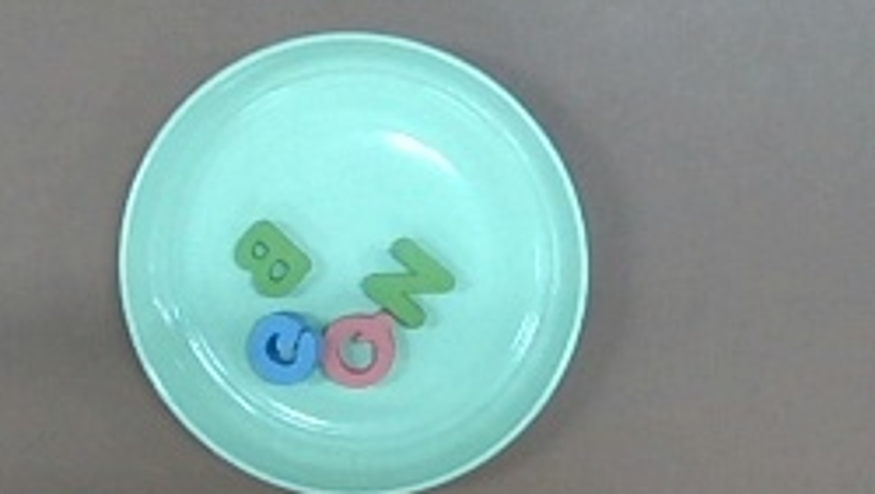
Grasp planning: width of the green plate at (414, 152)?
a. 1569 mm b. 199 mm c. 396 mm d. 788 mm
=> b.
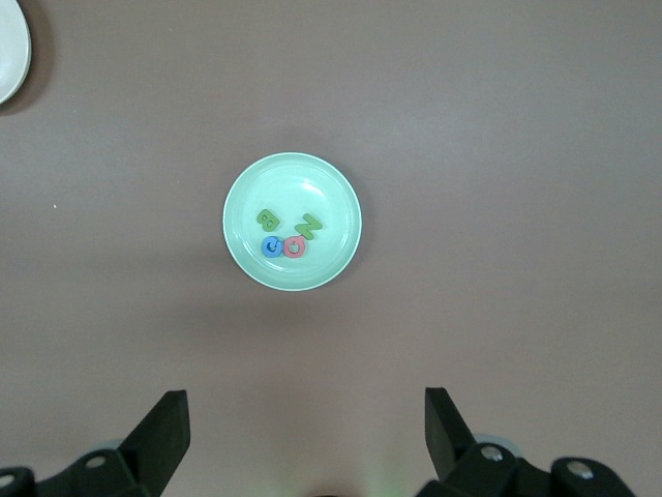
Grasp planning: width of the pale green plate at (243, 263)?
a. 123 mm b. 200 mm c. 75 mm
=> b.
